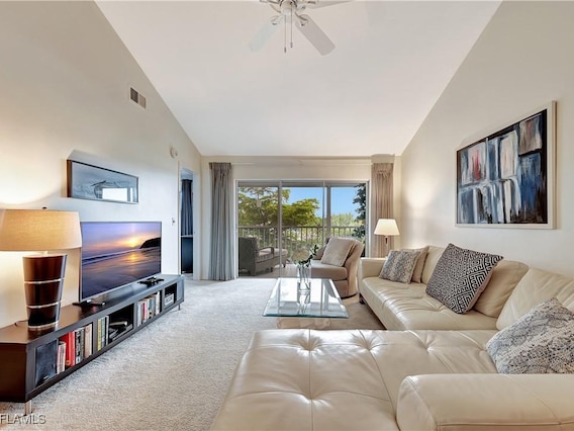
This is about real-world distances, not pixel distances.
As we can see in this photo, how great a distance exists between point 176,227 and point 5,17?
280 centimetres

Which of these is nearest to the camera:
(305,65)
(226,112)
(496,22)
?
(496,22)

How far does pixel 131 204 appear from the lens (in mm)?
3236

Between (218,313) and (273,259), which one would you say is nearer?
(218,313)

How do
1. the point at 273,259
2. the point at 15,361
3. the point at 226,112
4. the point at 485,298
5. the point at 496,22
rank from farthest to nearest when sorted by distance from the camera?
1. the point at 273,259
2. the point at 226,112
3. the point at 496,22
4. the point at 485,298
5. the point at 15,361

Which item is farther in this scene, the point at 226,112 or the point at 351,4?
the point at 226,112

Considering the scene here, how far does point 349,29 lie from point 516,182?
2.05 meters

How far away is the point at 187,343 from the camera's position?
255 cm

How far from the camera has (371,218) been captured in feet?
16.5

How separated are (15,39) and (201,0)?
139 centimetres

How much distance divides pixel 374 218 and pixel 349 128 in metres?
1.66

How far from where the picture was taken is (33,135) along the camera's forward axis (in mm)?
2118

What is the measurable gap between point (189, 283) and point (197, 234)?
0.87 m

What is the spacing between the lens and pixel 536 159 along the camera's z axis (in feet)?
6.58

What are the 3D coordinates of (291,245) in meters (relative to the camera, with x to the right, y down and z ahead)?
(0.10, 0.56, 5.28)

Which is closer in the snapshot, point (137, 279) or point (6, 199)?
point (6, 199)

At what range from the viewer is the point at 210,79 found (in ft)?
11.3

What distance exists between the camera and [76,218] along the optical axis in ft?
6.78

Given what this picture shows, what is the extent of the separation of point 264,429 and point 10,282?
2098 millimetres

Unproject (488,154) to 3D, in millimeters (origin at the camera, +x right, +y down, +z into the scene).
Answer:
(1864, -564, 2520)

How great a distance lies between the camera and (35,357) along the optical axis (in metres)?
1.71

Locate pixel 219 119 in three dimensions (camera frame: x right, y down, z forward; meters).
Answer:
(-0.98, -1.40, 4.19)

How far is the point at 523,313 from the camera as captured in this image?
158 centimetres
